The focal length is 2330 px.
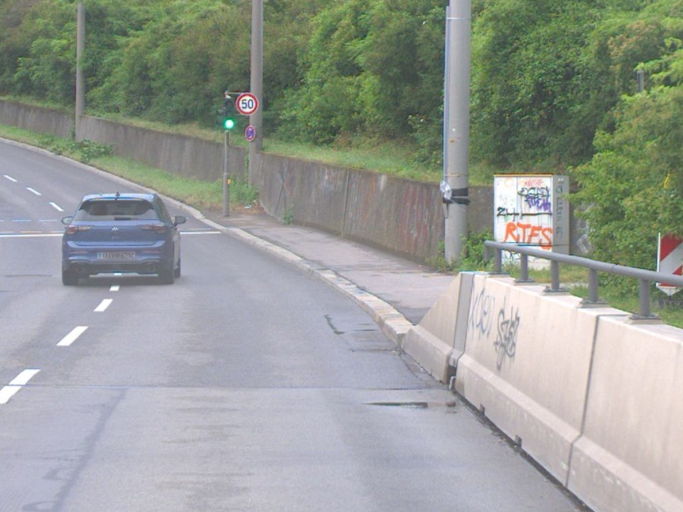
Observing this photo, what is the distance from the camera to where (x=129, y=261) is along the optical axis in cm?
3536

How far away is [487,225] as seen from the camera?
38.1 metres

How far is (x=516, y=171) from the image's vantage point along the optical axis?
41200 millimetres

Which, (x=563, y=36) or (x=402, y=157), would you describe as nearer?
(x=563, y=36)

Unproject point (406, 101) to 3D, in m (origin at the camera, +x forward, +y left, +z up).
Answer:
(52.57, -1.46, 3.47)

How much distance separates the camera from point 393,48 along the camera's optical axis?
164 ft

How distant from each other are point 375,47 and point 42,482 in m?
40.6

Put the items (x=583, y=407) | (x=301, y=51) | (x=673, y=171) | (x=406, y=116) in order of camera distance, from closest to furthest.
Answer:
(x=583, y=407), (x=673, y=171), (x=406, y=116), (x=301, y=51)

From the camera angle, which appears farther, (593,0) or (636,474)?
(593,0)

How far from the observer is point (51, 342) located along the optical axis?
889 inches

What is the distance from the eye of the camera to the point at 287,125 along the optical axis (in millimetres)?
70664

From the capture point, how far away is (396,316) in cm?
2681

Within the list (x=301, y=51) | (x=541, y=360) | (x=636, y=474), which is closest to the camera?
(x=636, y=474)

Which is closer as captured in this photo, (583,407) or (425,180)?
(583,407)

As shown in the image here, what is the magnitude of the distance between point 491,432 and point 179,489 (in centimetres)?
348

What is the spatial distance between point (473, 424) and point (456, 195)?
24531 mm

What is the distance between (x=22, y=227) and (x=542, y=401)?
43.8 meters

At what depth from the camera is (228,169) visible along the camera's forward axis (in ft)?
237

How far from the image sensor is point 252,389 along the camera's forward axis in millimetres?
17800

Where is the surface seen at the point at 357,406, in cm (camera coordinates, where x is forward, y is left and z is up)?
(1673, -11, -107)

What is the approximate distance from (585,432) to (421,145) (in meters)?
43.0

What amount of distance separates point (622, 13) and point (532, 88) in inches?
83.9

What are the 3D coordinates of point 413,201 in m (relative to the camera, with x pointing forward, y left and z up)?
(45.13, -1.38, 1.05)
